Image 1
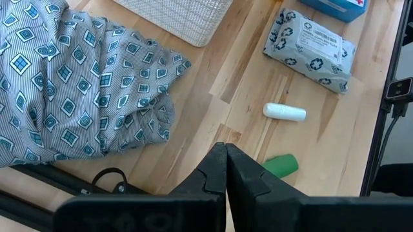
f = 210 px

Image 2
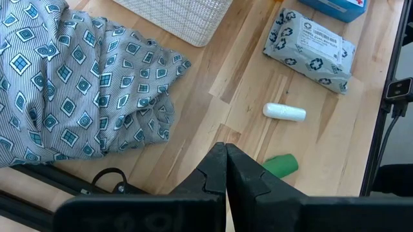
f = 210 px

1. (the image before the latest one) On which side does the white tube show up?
right
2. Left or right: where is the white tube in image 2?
right
